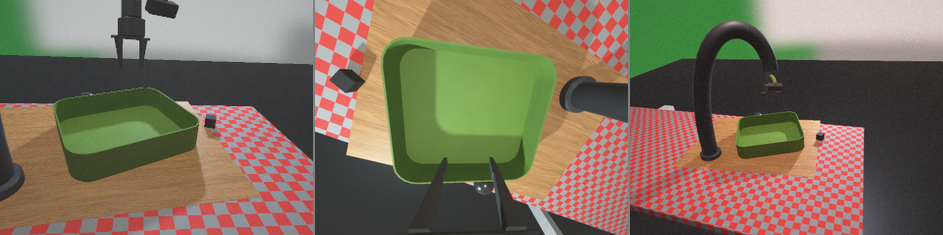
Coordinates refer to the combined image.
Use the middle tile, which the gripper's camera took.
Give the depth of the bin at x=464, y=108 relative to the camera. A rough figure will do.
Somewhere near 29 centimetres.
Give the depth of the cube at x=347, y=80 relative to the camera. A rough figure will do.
Somewhere near 22 centimetres.
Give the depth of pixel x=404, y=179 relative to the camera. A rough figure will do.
Somewhere near 26 centimetres.
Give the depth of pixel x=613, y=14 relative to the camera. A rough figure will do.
Somewhere near 27 centimetres.
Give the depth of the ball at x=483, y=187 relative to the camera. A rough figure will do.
Somewhere near 30 centimetres.
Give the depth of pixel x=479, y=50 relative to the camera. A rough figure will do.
Somewhere near 21 centimetres.
